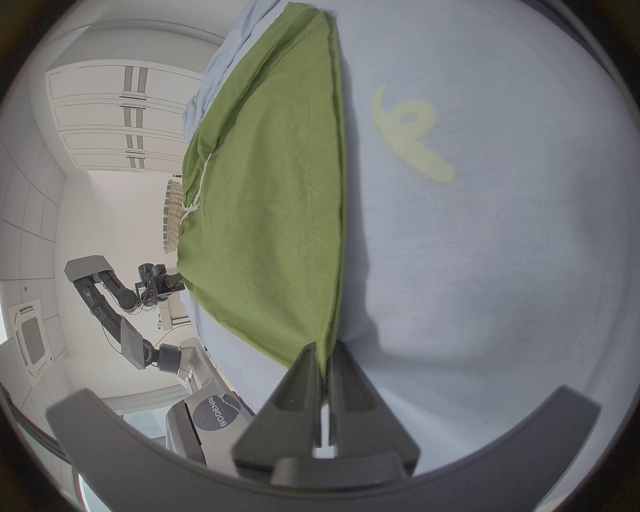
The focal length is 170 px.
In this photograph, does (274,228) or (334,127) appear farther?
(274,228)

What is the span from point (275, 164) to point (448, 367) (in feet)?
0.43

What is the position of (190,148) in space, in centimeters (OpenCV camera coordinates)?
(-23.4, -19.5, 23.7)

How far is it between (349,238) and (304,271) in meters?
0.03

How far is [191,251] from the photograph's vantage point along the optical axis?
0.846 feet

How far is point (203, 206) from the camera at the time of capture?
0.699 feet

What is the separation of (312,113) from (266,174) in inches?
1.88

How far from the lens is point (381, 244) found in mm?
63

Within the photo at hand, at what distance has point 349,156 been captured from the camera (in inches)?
2.71

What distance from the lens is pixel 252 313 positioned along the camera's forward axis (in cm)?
12.2

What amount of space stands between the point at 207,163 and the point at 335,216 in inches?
10.89

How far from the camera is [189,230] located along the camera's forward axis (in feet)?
0.96

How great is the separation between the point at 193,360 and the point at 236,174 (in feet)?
1.51

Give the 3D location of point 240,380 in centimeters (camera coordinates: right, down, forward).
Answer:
(-10.0, 15.8, 17.9)

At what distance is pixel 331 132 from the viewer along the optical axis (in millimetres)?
70

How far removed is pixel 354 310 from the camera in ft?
0.24

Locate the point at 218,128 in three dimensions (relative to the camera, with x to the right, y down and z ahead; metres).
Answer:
(-0.132, -0.167, 0.174)

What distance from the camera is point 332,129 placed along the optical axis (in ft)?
0.23

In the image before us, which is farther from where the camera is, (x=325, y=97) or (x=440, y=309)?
(x=325, y=97)

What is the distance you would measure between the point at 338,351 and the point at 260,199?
0.330ft

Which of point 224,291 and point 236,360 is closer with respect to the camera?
point 224,291

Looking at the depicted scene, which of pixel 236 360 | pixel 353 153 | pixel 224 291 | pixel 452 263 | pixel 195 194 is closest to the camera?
pixel 452 263

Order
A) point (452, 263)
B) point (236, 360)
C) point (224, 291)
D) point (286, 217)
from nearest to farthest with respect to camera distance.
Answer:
point (452, 263) < point (286, 217) < point (224, 291) < point (236, 360)
